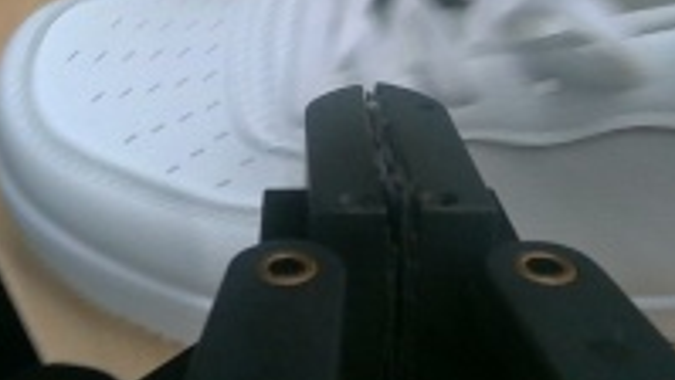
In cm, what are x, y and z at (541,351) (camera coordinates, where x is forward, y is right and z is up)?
(6.3, 1.7, -1.3)

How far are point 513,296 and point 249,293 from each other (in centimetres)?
2.5

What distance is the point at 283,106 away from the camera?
0.532 ft

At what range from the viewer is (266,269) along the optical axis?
0.075 m

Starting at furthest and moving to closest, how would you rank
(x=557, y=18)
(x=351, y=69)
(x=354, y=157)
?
(x=351, y=69) → (x=557, y=18) → (x=354, y=157)

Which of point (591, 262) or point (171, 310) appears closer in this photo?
point (591, 262)

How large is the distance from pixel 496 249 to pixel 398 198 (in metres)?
0.015

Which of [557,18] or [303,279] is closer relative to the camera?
[303,279]

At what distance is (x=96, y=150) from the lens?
0.561 feet

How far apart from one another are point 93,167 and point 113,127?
1.1cm

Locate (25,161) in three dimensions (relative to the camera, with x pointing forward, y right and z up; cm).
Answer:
(17.8, -7.7, 0.7)

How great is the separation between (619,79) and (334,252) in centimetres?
8.3

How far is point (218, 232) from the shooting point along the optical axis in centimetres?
16.7

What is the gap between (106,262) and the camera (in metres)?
0.182

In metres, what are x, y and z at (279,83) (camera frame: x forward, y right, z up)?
(0.164, -0.013, 0.024)

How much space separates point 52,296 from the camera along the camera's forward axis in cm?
21.2

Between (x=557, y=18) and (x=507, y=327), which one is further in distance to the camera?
(x=557, y=18)

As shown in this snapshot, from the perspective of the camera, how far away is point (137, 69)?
17.7 centimetres

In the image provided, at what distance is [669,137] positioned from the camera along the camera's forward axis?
0.142 meters

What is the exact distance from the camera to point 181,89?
17.2 cm

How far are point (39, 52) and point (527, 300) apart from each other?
156 millimetres

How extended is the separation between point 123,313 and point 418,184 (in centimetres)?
13.2

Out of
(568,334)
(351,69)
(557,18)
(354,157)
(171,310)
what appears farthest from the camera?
(171,310)
